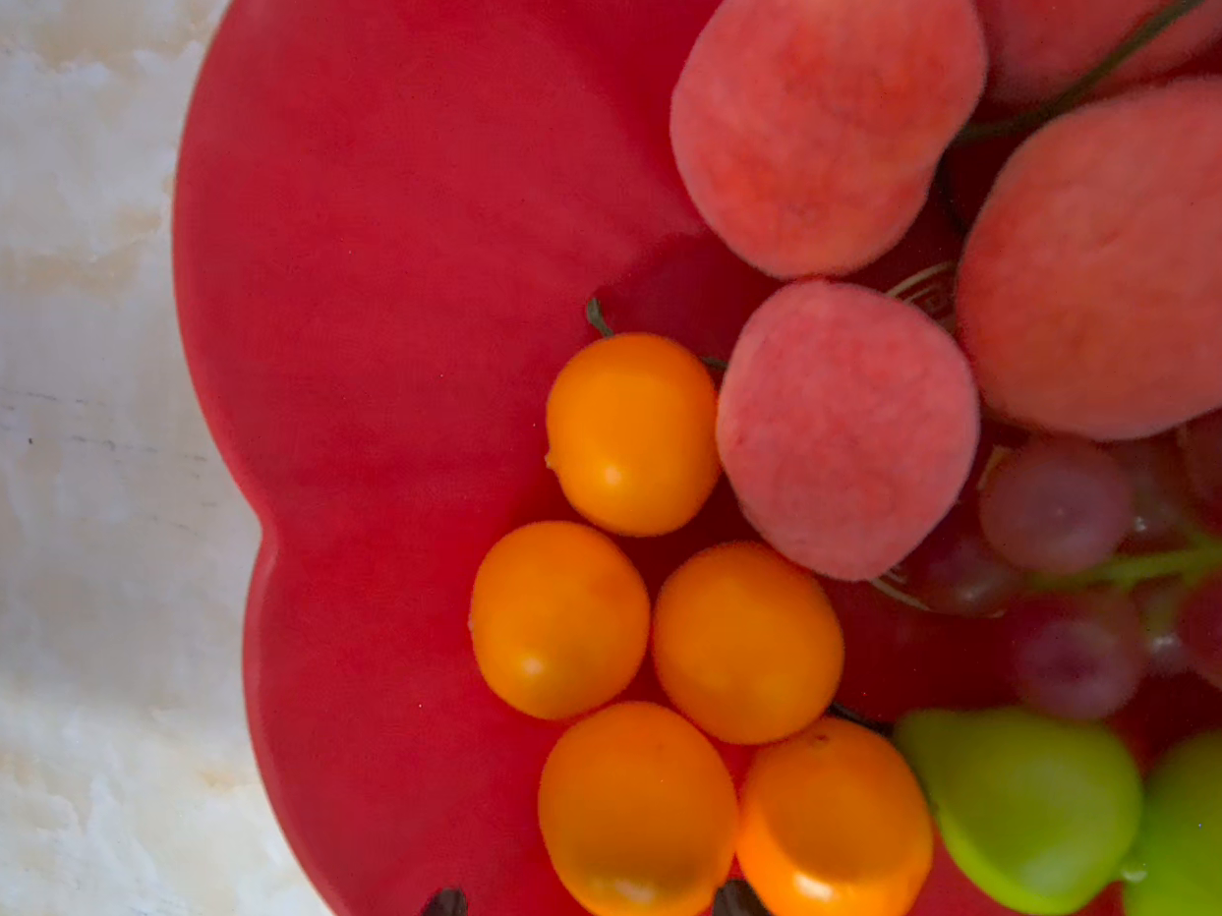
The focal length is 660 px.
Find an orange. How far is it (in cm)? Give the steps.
Location: (638, 811)
Edge pixels: (549, 856), (730, 779)
Size in pixels = √((730 − 549)² + (856 − 779)²) = 197 px
True size ≈ 3.1 cm
Depth = focal length × true size / size in pixels = 660 × 3.1 / 197 = 10.4 cm
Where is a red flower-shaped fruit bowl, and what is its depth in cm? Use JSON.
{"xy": [429, 181], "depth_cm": 11.0}
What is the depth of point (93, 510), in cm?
18.4
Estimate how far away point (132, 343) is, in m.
0.172
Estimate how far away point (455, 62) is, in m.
0.103
